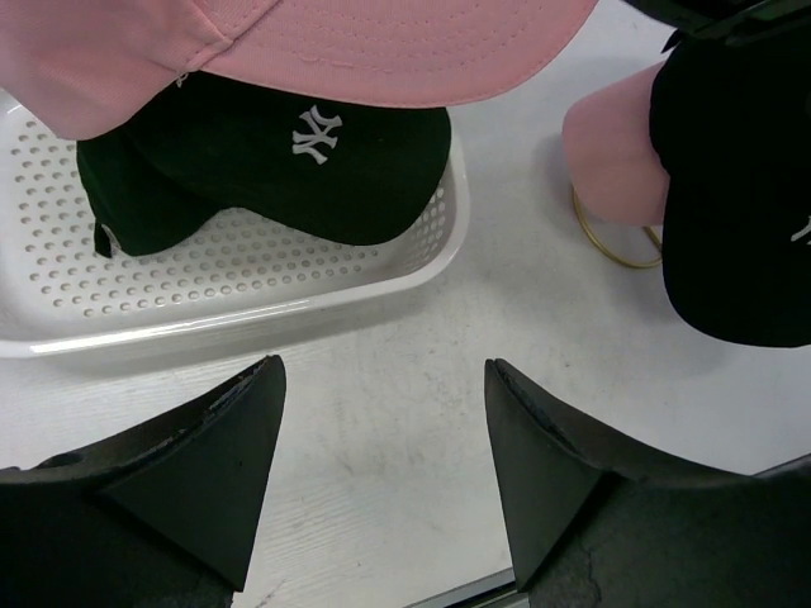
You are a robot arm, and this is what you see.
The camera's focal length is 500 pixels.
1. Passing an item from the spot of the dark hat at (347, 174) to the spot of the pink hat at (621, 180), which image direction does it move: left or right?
right
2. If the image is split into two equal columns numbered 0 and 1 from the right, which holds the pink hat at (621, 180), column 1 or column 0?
column 0
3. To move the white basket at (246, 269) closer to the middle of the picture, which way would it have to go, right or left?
right
